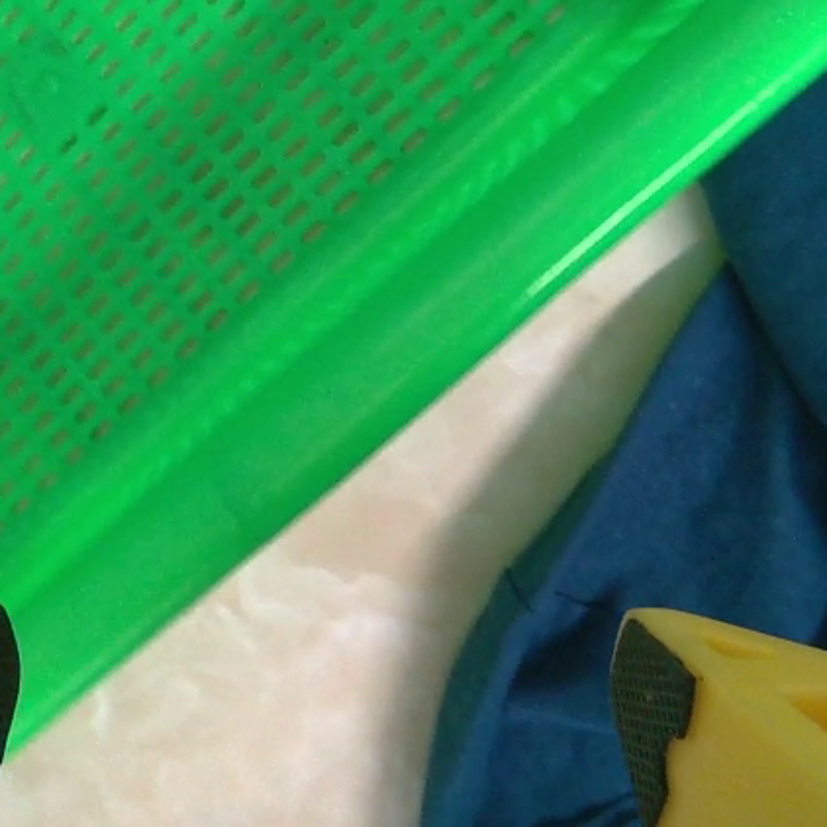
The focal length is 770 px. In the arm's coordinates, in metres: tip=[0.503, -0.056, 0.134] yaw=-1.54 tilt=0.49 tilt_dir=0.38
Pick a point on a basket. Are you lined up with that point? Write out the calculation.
Basket: at (112, 200)
Spot straight below the gripper: (390, 492)
Error right in the image ≈ -0.079 m
Error up in the image ≈ 0.080 m
Image right, in the arm's axes = (cos(yaw), sin(yaw)) = (cos(-1.54), sin(-1.54)) = (0.031, -1.000)
Image up, in the arm's axes = (-sin(yaw), cos(yaw)) = (1.000, 0.031)
Move = error right × image right + error up × image up = -0.079 × (0.031, -1.000) + 0.080 × (1.000, 0.031) = (0.078, 0.081) m
Target = tip + move = (0.503, -0.056) + (0.078, 0.081) = (0.581, 0.025) m
Distance to move = √(0.078² + 0.081²) = 0.112 m
Lined up (within 0.02 m)? 0.112 ≥ 0.02, so no
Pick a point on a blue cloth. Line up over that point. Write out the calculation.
Blue cloth: at (771, 488)
Spot straight below the gripper: (390, 492)
Error right in the image ≈ 0.089 m
Error up in the image ≈ 0.006 m
Image right, in the arm's axes = (cos(yaw), sin(yaw)) = (cos(-1.54), sin(-1.54)) = (0.031, -1.000)
Image up, in the arm's axes = (-sin(yaw), cos(yaw)) = (1.000, 0.031)
Move = error right × image right + error up × image up = 0.089 × (0.031, -1.000) + 0.006 × (1.000, 0.031) = (0.009, -0.089) m
Target = tip + move = (0.503, -0.056) + (0.009, -0.089) = (0.512, -0.145) m
Distance to move = √(0.009² + (-0.089)²) = 0.089 m
Lined up already (within 0.02 m)? 0.089 ≥ 0.02, so no
